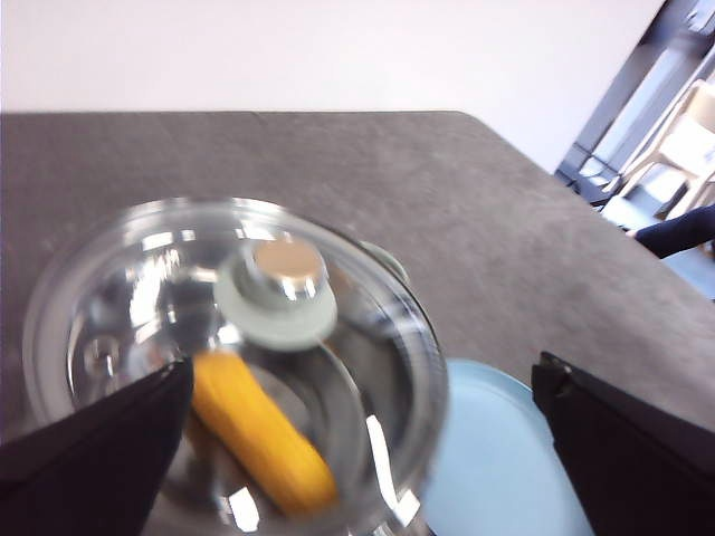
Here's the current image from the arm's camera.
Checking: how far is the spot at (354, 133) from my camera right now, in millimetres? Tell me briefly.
The distance from the camera to the spot at (354, 133) is 860 millimetres.
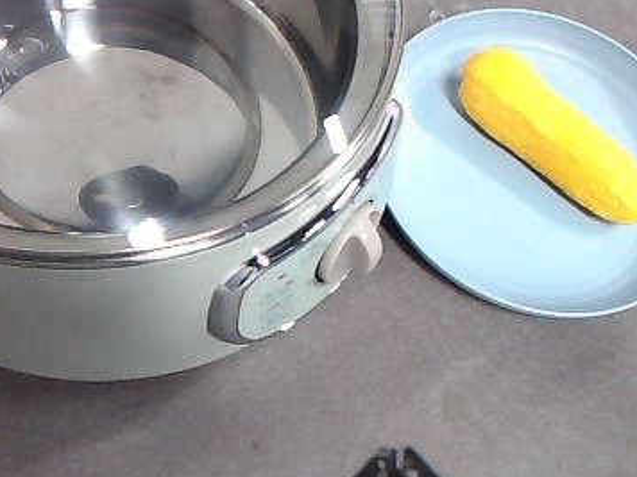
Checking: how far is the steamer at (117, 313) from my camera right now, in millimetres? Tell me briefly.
The distance from the camera to the steamer at (117, 313) is 297 millimetres.
